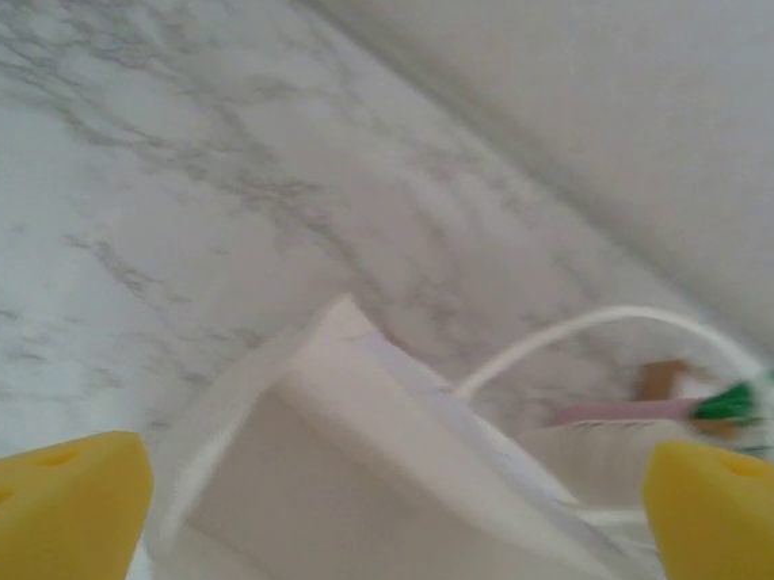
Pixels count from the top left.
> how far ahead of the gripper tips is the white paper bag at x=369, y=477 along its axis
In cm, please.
About 25.9 cm along the axis.
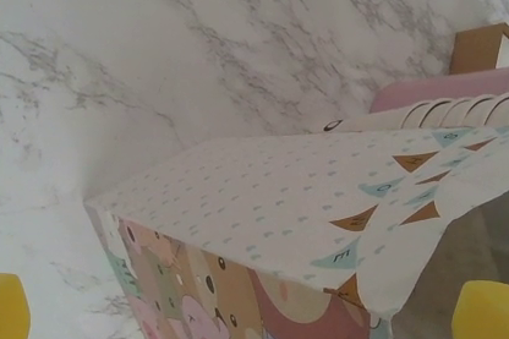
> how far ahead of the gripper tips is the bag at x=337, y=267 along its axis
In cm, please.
About 2.8 cm along the axis.
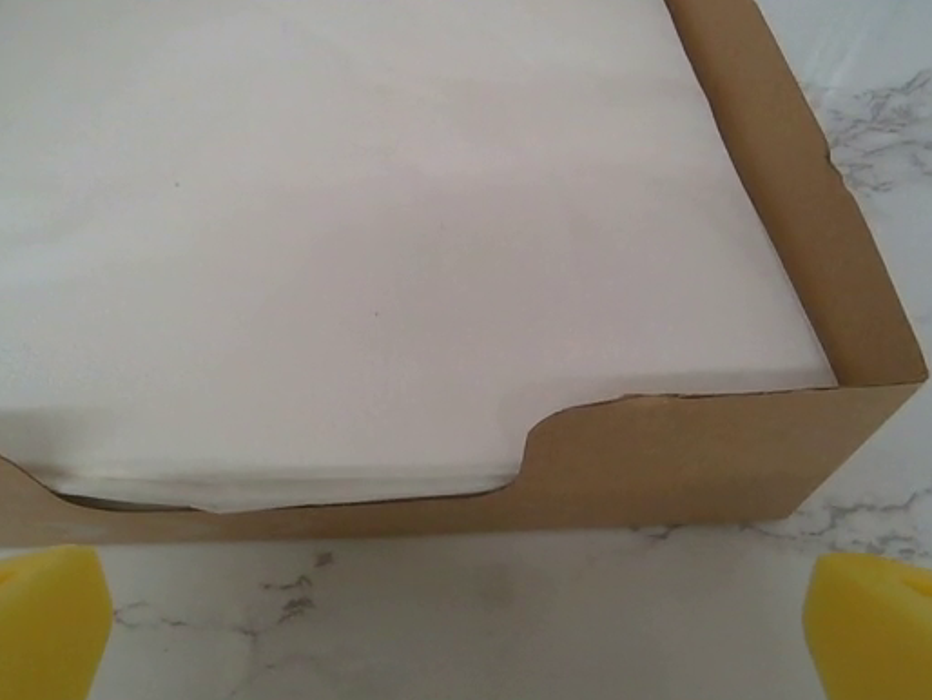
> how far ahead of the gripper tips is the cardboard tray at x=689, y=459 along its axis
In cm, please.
About 3.5 cm along the axis.
